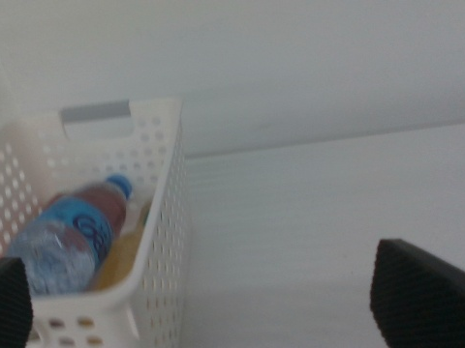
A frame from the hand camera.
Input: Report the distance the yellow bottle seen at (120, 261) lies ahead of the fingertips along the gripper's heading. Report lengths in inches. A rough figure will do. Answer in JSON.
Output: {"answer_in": 8}
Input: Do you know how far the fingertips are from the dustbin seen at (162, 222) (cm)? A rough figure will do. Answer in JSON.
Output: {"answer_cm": 15}
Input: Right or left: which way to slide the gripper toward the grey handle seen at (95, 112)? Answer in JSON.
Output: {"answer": "left"}
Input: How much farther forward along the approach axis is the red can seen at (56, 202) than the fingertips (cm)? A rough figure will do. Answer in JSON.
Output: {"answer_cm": 22}
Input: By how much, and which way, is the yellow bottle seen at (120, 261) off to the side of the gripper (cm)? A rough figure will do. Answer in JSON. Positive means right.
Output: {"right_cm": -5}
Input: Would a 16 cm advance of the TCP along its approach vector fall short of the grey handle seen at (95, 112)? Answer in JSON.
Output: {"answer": true}
